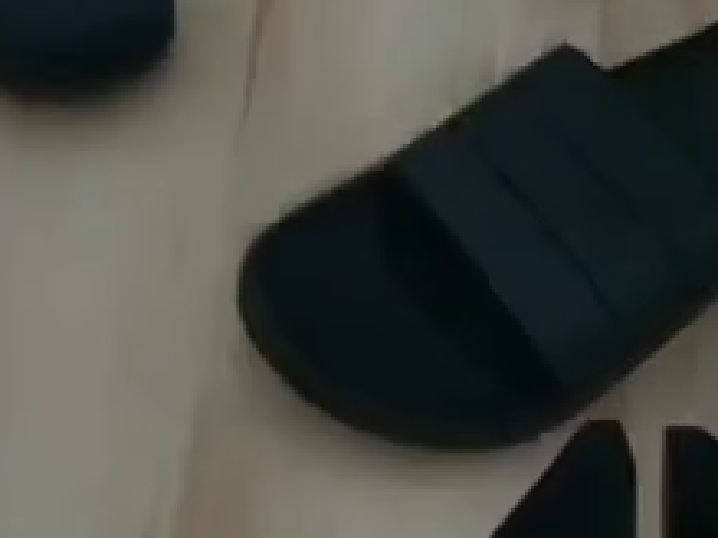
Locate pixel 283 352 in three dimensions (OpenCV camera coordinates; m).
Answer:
(-0.021, 0.026, 0.333)

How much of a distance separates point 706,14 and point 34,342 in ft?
0.98

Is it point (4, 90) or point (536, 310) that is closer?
point (536, 310)

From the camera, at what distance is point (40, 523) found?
0.33 m

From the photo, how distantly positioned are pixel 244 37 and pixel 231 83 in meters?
0.02

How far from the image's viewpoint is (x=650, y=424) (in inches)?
13.81

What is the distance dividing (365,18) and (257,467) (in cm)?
19.1

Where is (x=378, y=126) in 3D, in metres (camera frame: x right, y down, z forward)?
(0.009, -0.054, 0.407)

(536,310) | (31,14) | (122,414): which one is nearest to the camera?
(536,310)

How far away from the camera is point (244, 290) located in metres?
0.34

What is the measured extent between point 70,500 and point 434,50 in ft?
0.71

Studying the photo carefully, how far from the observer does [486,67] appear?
42.6cm

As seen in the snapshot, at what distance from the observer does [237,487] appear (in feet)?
1.10

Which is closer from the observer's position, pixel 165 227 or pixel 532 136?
pixel 532 136

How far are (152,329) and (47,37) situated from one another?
0.351 feet

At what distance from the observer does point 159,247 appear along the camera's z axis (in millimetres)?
376

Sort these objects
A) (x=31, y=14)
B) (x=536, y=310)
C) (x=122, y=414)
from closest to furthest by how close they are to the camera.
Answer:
(x=536, y=310) < (x=122, y=414) < (x=31, y=14)

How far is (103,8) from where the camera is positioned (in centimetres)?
39.5

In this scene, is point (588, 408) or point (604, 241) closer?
point (604, 241)

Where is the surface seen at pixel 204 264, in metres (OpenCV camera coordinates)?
(-0.050, -0.001, 0.373)

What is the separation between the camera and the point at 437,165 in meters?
0.33

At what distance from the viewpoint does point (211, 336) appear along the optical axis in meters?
0.36

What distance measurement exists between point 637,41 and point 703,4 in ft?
0.13
